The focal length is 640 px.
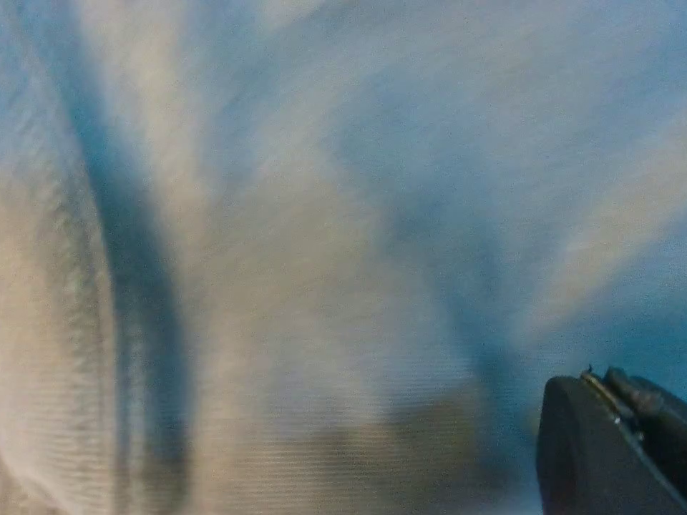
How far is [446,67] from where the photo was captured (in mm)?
128

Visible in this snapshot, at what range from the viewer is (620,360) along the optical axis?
14.8 centimetres

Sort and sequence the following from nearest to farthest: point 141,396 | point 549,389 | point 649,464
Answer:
point 649,464, point 549,389, point 141,396

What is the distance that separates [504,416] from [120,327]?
0.087 meters

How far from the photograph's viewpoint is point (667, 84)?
137 millimetres

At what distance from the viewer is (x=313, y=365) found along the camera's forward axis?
140 mm

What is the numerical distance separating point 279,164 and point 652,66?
3.16 inches

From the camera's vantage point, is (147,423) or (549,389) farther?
(147,423)

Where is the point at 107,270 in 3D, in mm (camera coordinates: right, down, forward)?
(-47, 3, 129)

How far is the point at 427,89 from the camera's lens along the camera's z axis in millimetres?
129

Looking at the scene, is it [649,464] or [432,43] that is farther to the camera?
[432,43]

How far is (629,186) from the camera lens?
0.142m

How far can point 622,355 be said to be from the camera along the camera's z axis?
14.8cm

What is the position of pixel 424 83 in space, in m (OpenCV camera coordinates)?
(0.016, -0.035, 0.129)

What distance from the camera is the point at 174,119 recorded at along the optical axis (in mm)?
124

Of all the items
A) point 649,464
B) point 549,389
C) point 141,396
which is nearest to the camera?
point 649,464

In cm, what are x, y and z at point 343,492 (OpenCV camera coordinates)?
(0.0, 5.3, 14.4)

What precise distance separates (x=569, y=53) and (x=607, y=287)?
5.2cm

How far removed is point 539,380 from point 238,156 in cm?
8.4

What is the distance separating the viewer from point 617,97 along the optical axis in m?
0.136

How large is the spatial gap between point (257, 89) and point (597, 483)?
8.9 centimetres

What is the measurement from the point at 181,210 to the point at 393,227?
4.4 centimetres
